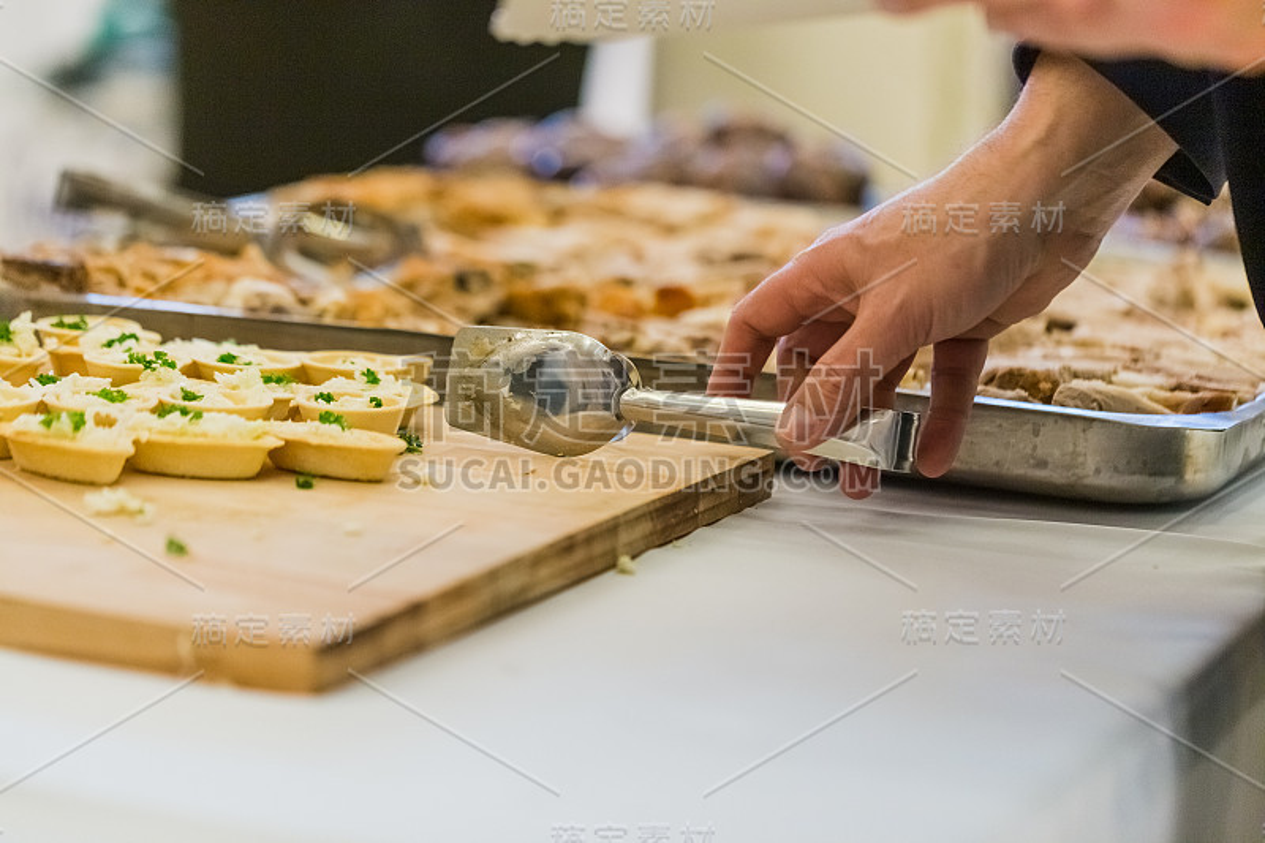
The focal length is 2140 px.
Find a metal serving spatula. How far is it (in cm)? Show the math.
Pixel: (614, 400)
Edge pixels: (449, 375), (911, 448)
Size in the image = √((911 − 449)² + (448 − 375)²) = 468 px
Real size ≈ 24.3 cm
Distance from the camera = focal length × real size ÷ size in the image = 2140 × 24.3 ÷ 468 = 111.1 cm
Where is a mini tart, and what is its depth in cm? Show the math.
Pixel: (203, 446)
Edge pixels: (136, 446), (279, 446)
Size in the image = 279 − 136 = 143 px
Real size ≈ 7.1 cm
Distance from the camera = focal length × real size ÷ size in the image = 2140 × 7.1 ÷ 143 = 106.3 cm
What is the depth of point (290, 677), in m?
0.861
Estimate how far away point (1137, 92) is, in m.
1.039
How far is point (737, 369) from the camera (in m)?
1.170
